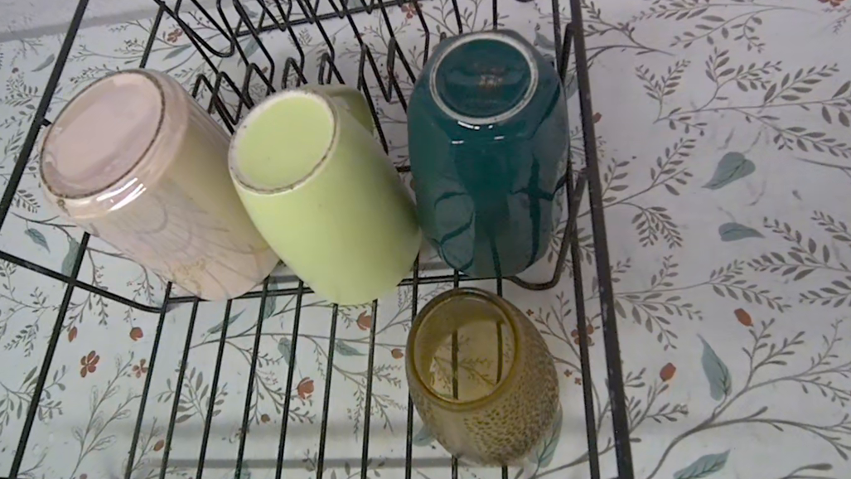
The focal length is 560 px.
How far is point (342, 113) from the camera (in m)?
0.262
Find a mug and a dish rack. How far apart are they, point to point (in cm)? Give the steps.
Mug: pixel (321, 190), depth ≈ 25.5 cm
Dish rack: pixel (238, 421), depth ≈ 35.3 cm
Difference across the image ≈ 14.7 cm
Depth difference = 35.3 - 25.5 = 9.8 cm
Straight-line distance = √(difference across the image² + depth difference²) = √(14.7² + 9.8²) = 17.7 cm
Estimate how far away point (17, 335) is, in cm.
43.0
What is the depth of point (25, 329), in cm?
43.1
